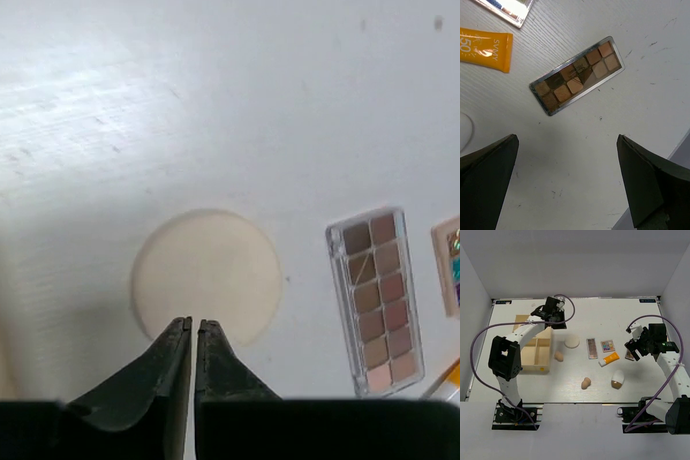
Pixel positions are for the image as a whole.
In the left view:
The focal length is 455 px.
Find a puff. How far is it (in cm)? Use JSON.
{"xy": [208, 268], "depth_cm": 26.8}
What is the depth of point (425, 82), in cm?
28.6
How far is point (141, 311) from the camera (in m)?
0.261
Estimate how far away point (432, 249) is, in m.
0.314
